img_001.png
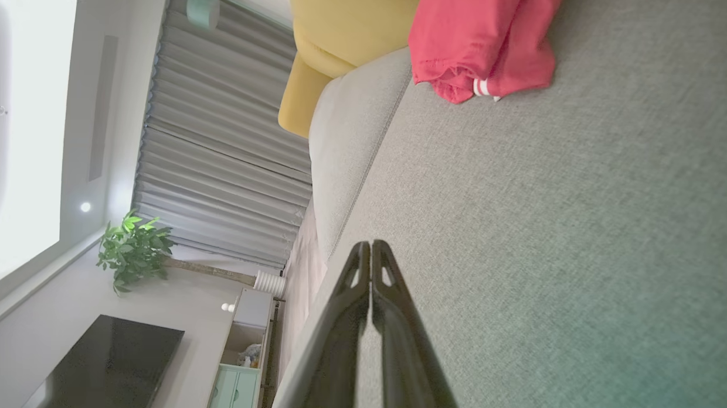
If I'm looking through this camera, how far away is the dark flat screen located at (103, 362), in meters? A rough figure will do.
roughly 2.1 meters
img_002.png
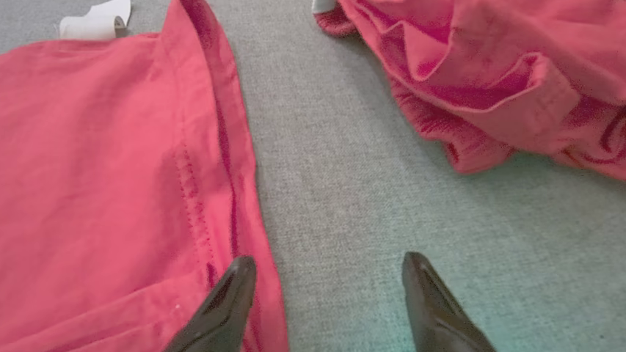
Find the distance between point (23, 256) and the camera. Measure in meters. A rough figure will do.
roughly 0.1 meters
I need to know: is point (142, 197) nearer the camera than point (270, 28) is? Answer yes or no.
yes
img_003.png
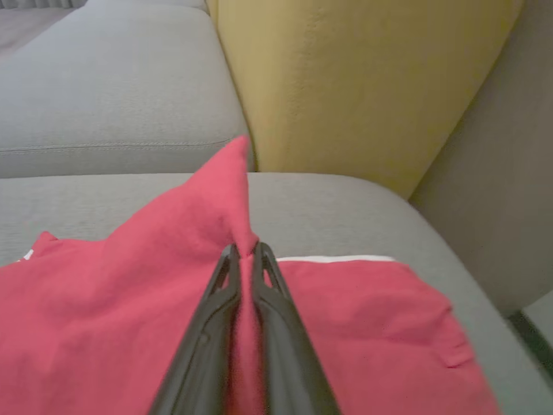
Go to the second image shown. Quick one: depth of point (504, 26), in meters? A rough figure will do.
roughly 0.1 meters
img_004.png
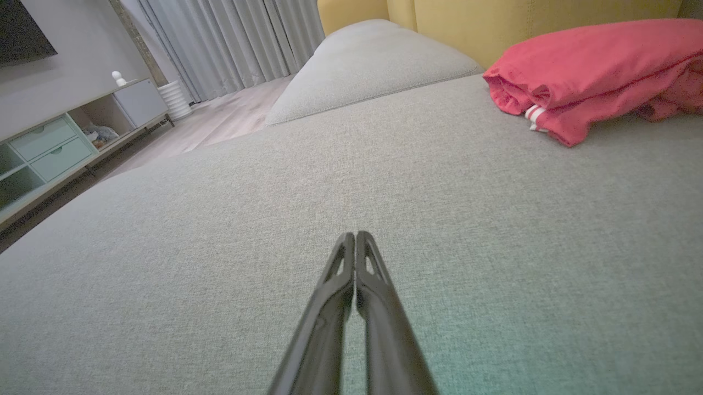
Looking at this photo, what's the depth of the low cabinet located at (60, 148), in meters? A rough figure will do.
roughly 1.7 meters
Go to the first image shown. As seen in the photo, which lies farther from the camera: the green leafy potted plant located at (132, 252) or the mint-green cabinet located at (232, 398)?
the green leafy potted plant
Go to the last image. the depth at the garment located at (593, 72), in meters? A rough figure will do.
roughly 0.2 meters
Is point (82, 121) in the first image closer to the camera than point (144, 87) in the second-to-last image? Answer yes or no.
no
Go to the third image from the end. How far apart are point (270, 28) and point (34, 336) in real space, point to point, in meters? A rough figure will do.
roughly 0.2 meters
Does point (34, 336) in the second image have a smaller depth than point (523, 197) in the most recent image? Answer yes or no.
yes
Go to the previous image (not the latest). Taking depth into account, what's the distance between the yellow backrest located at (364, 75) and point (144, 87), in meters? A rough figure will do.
roughly 0.4 meters
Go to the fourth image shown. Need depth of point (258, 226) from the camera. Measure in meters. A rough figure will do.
roughly 0.2 meters
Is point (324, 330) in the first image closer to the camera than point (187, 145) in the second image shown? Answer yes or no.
yes
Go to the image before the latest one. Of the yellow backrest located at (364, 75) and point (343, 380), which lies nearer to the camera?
point (343, 380)
